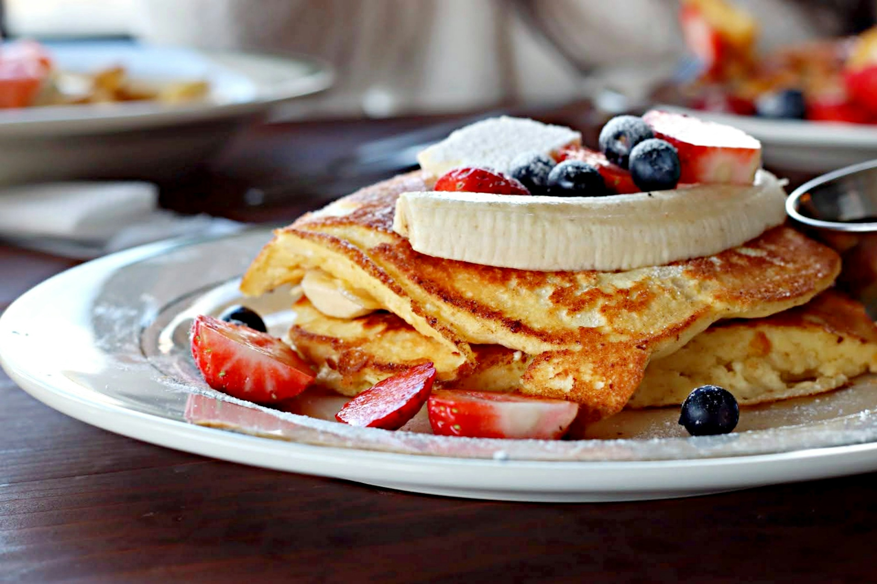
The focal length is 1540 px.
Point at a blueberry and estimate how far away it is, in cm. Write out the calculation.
Location: (575, 180)
Opposite edges: (548, 177), (605, 183)
Span in pixels = √((605 − 548)² + (183 − 177)²) = 57 px
Actual span ≈ 1.5 cm
Depth = focal length × actual span / span in pixels = 1540 × 1.5 / 57 = 40.5 cm
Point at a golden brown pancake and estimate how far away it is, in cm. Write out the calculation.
Location: (544, 308)
Opposite edges: (250, 268), (820, 290)
Span in pixels = √((820 − 250)² + (290 − 268)²) = 570 px
Actual span ≈ 13.9 cm
Depth = focal length × actual span / span in pixels = 1540 × 13.9 / 570 = 37.6 cm
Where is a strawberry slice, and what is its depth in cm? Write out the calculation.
Location: (498, 414)
Opposite edges: (428, 410), (574, 419)
Span in pixels = √((574 − 428)² + (419 − 410)²) = 146 px
Actual span ≈ 3.3 cm
Depth = focal length × actual span / span in pixels = 1540 × 3.3 / 146 = 34.8 cm
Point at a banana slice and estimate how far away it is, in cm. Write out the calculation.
Location: (590, 225)
Opposite edges: (395, 231), (785, 218)
Span in pixels = √((785 − 395)² + (231 − 218)²) = 390 px
Actual span ≈ 9.6 cm
Depth = focal length × actual span / span in pixels = 1540 × 9.6 / 390 = 37.9 cm
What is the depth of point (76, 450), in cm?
36.4
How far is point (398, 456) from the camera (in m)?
0.303
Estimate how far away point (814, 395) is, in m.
0.378
